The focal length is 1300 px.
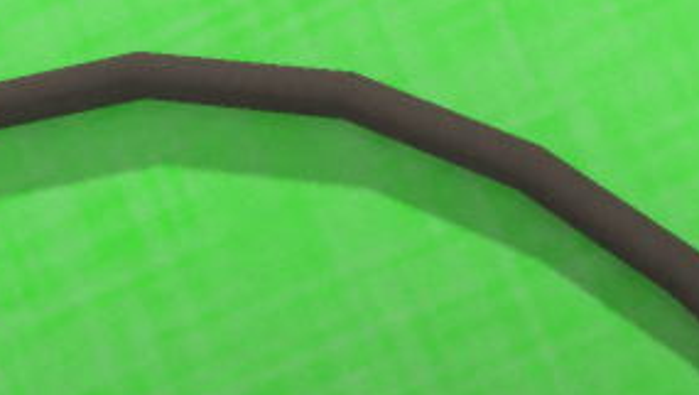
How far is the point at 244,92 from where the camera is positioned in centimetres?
13.9

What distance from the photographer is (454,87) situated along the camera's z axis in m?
0.138

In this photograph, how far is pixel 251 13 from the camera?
145 mm

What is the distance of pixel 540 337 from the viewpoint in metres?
0.133

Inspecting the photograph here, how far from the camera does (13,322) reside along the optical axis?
148mm

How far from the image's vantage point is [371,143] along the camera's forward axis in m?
0.140

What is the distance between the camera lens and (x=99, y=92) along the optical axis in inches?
5.64

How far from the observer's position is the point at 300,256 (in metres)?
0.141

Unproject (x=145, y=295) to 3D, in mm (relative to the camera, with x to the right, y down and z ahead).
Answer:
(-22, 11, 145)

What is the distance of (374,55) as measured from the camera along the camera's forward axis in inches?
5.55
